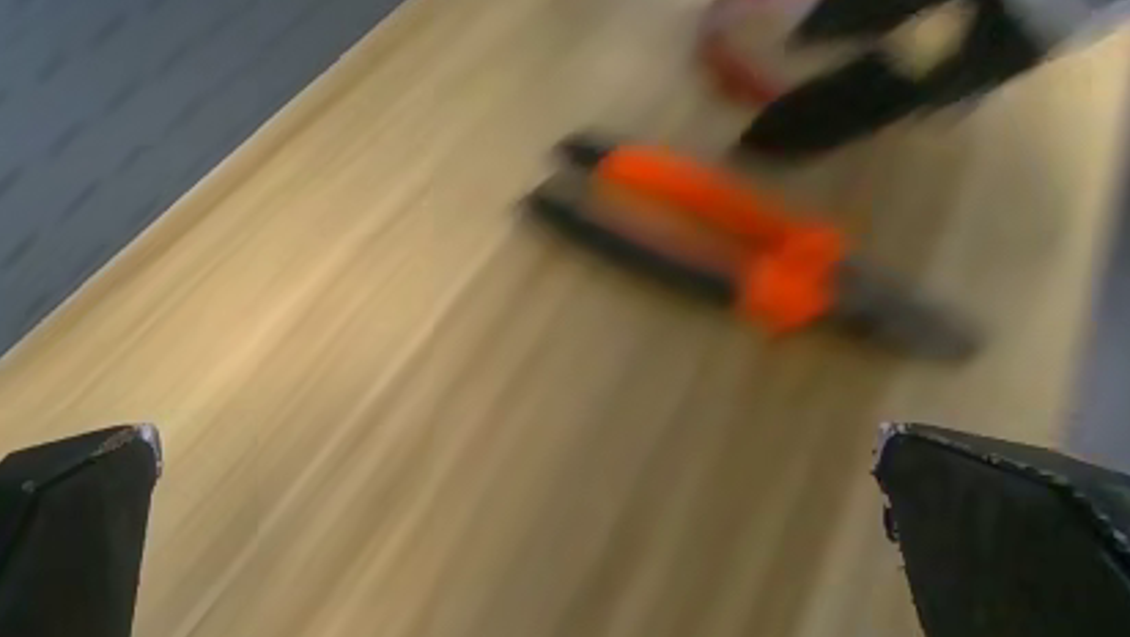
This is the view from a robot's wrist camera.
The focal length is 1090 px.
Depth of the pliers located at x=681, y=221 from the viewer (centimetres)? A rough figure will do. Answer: 39 centimetres
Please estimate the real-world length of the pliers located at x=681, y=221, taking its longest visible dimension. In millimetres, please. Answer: 156 millimetres
